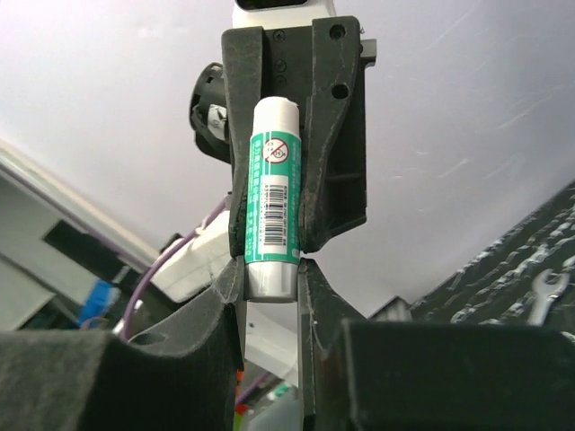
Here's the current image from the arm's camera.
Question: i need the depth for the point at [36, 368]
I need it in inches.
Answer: 1.2 in

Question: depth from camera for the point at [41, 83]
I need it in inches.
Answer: 28.9 in

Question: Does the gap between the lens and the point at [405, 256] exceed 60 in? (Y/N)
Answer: N

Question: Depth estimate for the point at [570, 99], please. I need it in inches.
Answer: 25.0 in

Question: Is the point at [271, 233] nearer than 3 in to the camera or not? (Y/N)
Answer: N

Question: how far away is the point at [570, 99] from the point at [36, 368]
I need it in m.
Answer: 0.807 m

